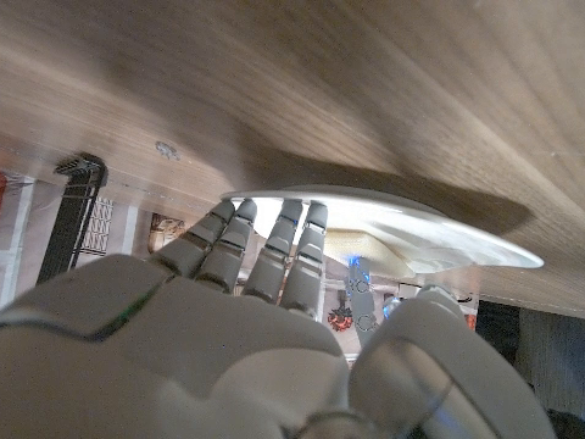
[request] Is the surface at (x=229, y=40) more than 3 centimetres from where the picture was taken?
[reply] yep
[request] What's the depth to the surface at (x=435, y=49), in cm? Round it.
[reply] In camera coordinates, the surface at (x=435, y=49) has a depth of 5 centimetres.
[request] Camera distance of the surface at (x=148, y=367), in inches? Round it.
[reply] The range from the camera to the surface at (x=148, y=367) is 2 inches.
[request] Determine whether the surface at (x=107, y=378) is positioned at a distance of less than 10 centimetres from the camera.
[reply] yep
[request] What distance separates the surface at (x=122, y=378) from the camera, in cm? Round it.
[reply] From the viewpoint of this photo, the surface at (x=122, y=378) is 5 centimetres away.
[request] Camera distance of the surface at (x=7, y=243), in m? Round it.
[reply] The camera sees the surface at (x=7, y=243) at a depth of 0.49 metres.
